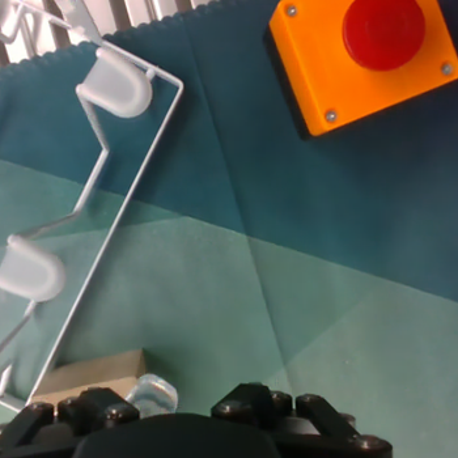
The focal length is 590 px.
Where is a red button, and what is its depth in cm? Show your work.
Location: (384, 32)
Opposite edges: (343, 35), (424, 35)
Size in the image = 424 - 343 = 81 px
Real size ~ 3.9 cm
Distance = focal length * real size / size in the image = 590 * 3.9 / 81 = 28.4 cm
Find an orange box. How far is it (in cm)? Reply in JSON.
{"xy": [343, 90], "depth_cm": 31.1}
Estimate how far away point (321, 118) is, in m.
0.315
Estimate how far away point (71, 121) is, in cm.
37.4
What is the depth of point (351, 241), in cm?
38.0
